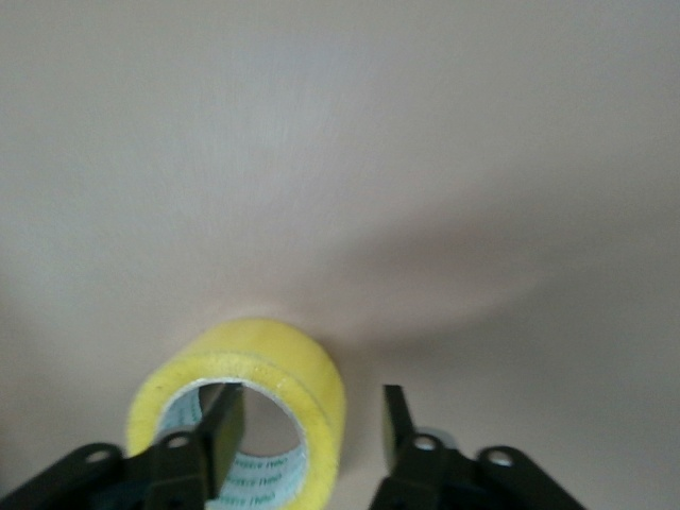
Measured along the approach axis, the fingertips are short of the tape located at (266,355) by 30 millimeters.
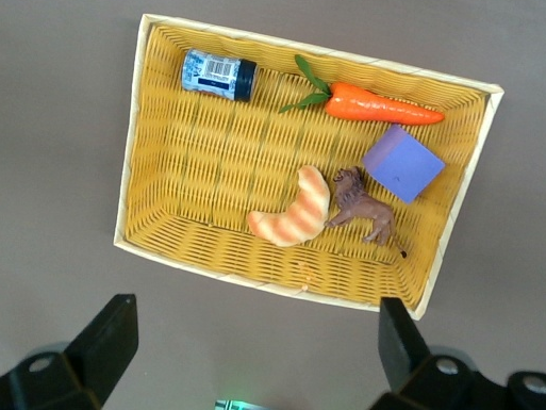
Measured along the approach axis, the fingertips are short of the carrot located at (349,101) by 311 millimeters.
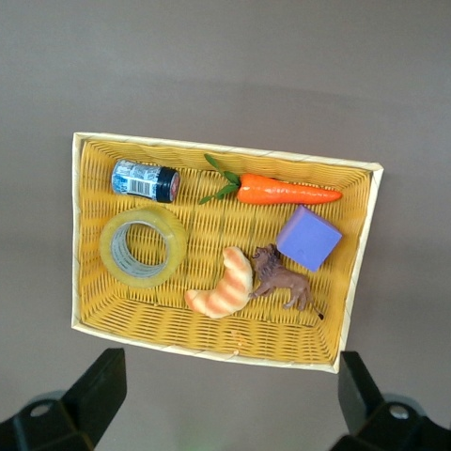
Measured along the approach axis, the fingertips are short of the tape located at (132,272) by 354 millimeters.
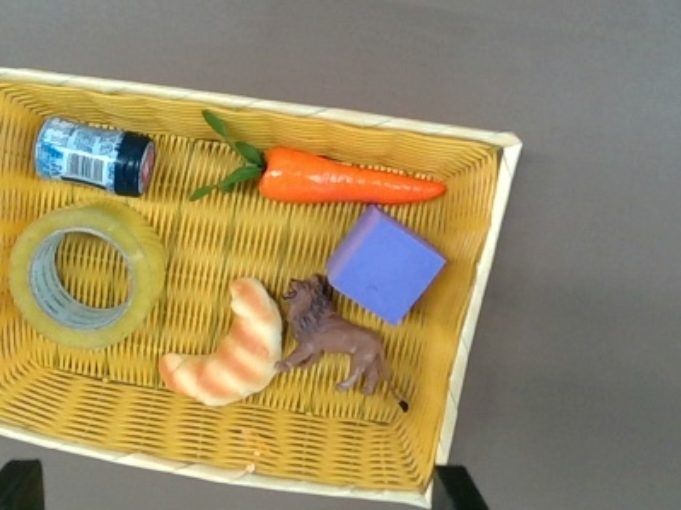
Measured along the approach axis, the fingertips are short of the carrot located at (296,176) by 338 millimeters.
